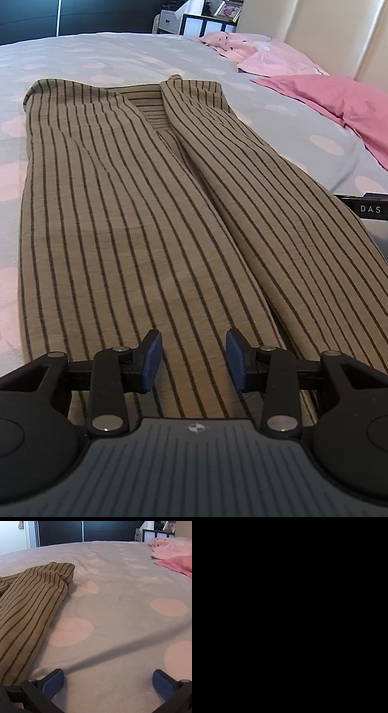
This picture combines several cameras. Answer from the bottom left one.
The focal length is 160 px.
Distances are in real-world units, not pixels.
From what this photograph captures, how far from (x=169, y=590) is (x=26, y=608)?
290mm

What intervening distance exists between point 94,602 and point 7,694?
0.225m

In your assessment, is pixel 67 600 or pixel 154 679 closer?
pixel 154 679

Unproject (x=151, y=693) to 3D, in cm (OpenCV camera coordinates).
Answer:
(4.9, 6.8, 12.6)

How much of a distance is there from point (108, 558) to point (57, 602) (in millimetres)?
434

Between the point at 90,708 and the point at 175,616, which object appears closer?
the point at 90,708

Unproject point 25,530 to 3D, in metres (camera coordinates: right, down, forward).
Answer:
(-1.085, -1.344, 2.029)

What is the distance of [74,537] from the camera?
2.132 meters

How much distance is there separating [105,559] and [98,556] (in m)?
0.056

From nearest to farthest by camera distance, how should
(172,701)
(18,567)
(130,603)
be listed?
(172,701)
(130,603)
(18,567)

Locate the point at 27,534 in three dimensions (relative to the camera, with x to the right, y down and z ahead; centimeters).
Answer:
(-106.1, -127.5, 207.4)

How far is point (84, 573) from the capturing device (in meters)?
0.445

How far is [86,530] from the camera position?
6.788 feet

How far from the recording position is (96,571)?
46.1cm

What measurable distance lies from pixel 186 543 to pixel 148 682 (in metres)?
0.972

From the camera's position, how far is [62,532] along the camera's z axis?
210.2 cm

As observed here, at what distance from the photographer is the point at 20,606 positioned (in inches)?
8.60

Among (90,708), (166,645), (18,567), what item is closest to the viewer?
(90,708)

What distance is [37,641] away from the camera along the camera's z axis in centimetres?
17.7

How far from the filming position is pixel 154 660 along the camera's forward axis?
0.526 feet

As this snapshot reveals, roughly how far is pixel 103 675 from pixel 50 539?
2458 mm

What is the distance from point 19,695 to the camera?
3.03 inches

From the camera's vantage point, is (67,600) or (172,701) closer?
(172,701)
